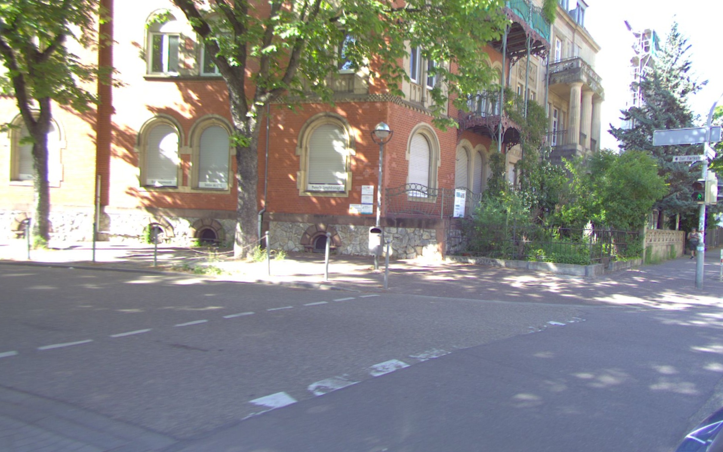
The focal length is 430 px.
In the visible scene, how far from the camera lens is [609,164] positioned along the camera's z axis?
19.9 meters

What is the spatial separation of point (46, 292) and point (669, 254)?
2356 centimetres

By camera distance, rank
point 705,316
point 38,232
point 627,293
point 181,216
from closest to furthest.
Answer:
point 705,316 < point 627,293 < point 38,232 < point 181,216

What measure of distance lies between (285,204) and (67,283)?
8048 mm

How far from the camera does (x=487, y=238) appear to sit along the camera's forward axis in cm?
1347

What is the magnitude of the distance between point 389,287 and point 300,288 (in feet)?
6.33

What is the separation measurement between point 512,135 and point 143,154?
15.7 meters

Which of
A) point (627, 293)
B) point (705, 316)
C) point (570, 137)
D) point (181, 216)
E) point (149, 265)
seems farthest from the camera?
point (570, 137)

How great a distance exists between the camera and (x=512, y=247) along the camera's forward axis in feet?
44.7

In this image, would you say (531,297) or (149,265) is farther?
(149,265)

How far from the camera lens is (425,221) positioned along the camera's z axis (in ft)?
45.2

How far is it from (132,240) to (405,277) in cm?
1118

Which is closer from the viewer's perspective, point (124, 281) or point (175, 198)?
point (124, 281)

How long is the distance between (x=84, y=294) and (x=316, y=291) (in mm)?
3847

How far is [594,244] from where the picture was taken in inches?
558

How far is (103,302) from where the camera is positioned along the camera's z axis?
6.40 metres

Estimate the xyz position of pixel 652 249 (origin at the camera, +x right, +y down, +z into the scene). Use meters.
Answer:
(11.69, 0.91, 17.26)

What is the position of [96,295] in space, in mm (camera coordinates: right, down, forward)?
(-4315, 1087, 6912)

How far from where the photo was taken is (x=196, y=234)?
1581cm

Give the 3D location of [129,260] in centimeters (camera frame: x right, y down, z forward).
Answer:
(-604, 87, 1107)

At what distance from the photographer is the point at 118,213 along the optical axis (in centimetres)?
1596

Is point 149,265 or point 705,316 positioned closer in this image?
point 705,316

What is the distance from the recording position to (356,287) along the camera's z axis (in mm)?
8934
